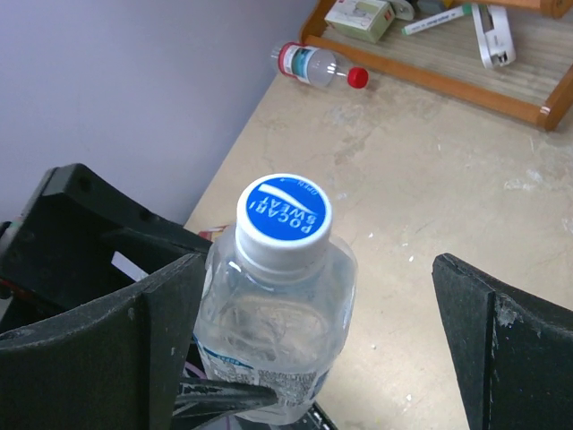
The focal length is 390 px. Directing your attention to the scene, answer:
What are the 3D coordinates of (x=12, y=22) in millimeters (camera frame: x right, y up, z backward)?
(-387, 272, -584)

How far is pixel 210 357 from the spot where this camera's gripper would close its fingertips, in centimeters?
5.8

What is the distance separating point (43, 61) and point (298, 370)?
0.670 m

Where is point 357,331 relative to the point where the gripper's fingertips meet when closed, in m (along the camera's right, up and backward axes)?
(0.082, -0.137, -0.356)

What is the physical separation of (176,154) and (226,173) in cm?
10.6

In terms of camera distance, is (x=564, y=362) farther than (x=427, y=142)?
No

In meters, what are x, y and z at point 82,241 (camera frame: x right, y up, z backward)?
(-0.100, -0.013, -0.200)

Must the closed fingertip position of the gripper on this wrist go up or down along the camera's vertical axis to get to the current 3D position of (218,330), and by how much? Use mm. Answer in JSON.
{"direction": "down", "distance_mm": 24}

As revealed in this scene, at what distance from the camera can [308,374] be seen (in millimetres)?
153

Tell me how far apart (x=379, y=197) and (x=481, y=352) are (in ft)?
1.504

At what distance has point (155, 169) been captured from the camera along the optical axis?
798 millimetres

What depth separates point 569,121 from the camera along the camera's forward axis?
1.338 feet

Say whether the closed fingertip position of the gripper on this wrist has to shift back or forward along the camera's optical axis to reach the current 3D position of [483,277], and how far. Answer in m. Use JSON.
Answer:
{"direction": "back", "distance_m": 0.039}

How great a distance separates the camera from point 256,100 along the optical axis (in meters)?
0.845

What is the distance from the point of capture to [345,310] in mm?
149

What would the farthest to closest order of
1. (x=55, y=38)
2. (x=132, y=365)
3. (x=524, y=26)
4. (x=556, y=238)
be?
(x=55, y=38)
(x=524, y=26)
(x=556, y=238)
(x=132, y=365)

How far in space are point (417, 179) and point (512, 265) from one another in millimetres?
167

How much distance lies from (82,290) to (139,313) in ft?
0.372

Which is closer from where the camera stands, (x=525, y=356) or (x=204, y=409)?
(x=525, y=356)

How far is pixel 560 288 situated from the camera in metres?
0.366

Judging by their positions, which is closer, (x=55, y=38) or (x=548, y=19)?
(x=548, y=19)

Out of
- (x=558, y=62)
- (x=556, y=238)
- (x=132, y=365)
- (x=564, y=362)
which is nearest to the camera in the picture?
(x=564, y=362)

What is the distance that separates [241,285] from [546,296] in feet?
1.236

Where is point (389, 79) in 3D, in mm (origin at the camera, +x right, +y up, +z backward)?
(163, 215, -603)

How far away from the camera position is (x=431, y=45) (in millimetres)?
562

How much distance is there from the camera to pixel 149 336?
0.106 m

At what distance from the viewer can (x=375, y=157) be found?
22.55 inches
